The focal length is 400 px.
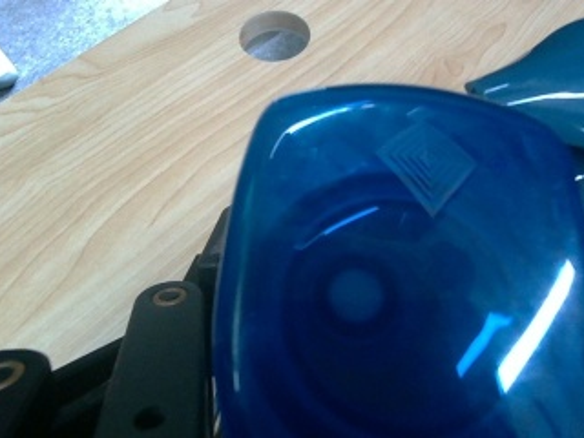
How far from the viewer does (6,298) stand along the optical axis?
0.682 feet

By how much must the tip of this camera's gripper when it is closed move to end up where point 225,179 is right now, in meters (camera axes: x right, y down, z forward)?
(-0.050, -0.031, 0.119)

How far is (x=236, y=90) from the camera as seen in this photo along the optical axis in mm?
261

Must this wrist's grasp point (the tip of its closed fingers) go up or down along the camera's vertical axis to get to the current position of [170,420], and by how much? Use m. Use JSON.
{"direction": "down", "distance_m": 0.018}

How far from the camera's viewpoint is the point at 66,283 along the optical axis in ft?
0.69

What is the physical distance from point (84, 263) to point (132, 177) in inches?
2.20

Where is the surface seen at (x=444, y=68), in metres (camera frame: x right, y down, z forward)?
(0.102, -0.100, 0.262)

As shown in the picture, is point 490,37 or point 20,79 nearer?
point 490,37

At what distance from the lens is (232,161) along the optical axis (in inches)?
9.36

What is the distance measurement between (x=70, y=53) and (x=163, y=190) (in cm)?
115.4

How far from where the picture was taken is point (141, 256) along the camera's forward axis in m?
0.21

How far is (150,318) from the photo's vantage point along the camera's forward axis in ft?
0.23

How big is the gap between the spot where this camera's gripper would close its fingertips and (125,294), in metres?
0.14

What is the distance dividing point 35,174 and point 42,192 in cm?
1.5

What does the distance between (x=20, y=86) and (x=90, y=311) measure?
1165mm

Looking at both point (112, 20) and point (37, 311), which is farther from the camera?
point (112, 20)

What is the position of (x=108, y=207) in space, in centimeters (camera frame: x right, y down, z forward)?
(-10.5, -0.7, 22.8)

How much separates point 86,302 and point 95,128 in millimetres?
112

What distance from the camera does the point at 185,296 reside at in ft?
0.25

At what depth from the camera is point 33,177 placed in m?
0.24

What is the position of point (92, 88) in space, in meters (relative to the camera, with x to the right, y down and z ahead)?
(-0.134, -0.088, 0.266)

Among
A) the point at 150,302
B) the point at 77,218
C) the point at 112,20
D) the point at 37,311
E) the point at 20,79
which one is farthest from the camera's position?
the point at 112,20

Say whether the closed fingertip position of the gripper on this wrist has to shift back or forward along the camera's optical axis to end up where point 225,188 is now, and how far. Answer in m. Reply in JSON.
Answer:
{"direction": "forward", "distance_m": 0.117}

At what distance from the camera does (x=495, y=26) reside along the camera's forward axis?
277mm

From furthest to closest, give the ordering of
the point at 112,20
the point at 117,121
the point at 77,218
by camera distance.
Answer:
the point at 112,20 > the point at 117,121 > the point at 77,218

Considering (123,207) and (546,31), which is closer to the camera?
(123,207)

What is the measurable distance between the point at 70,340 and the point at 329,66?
22.3 centimetres
